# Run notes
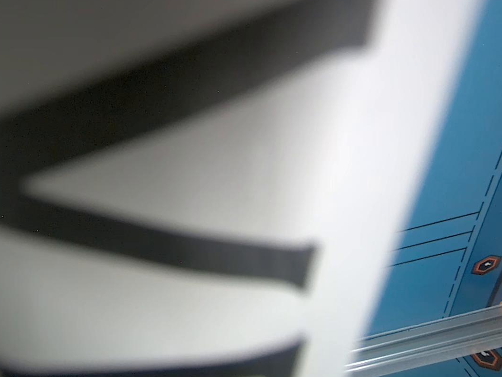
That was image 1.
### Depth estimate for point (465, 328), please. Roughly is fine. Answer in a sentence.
Point (465, 328) sits about 73 centimeters away.

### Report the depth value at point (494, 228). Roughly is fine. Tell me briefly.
60 centimeters.

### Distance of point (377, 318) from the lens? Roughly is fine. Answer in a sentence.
That's 67 centimeters.

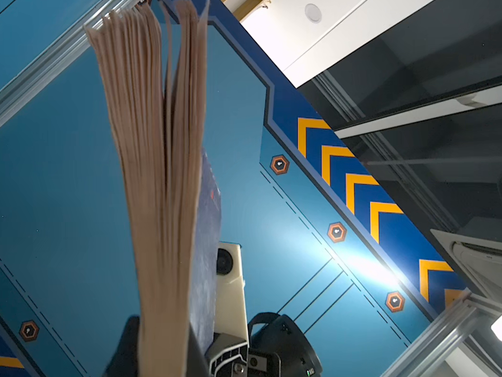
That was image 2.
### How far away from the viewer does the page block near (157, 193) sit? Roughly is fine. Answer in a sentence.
The depth is 8 centimeters.

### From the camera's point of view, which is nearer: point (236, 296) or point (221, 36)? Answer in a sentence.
Point (236, 296) is closest.

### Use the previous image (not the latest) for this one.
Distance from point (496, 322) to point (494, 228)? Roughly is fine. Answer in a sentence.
My estimate is 22 centimeters.

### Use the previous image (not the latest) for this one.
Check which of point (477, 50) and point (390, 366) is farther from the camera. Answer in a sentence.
Point (390, 366) is the farther one.

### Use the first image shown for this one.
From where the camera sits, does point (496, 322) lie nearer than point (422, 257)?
No.

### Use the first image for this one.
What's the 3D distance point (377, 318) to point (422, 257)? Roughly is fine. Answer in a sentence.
The distance is about 14 centimeters.

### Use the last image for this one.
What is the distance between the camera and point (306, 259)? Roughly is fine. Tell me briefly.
About 82 centimeters from the camera.

